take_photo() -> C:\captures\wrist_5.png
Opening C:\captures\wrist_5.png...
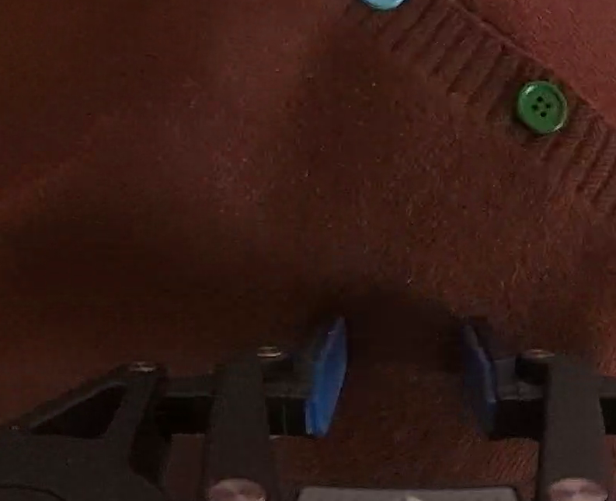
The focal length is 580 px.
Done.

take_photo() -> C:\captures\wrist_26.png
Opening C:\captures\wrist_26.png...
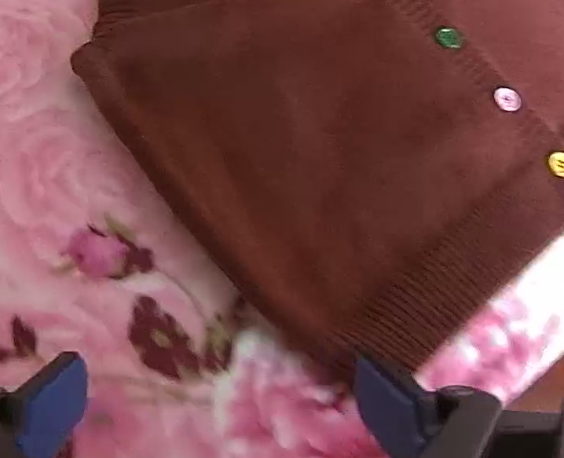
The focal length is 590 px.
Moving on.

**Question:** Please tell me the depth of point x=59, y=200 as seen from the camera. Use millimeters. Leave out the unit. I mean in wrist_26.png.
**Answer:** 315

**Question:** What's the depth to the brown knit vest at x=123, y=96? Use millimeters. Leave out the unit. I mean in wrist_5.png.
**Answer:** 166

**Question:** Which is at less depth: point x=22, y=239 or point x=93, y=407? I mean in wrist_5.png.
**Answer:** point x=93, y=407

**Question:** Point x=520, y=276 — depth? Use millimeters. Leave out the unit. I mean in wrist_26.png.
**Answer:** 355

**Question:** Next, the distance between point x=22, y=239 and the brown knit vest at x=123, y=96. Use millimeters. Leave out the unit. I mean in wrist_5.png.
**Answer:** 52

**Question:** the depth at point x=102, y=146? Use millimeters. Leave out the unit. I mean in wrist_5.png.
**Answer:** 160

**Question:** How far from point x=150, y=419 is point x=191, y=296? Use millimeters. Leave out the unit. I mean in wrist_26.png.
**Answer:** 69

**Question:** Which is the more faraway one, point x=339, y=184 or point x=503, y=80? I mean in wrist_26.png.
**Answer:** point x=503, y=80

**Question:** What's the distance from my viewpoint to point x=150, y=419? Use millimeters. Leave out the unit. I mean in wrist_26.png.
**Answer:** 278

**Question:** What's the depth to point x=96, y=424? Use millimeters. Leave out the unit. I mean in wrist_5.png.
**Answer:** 92

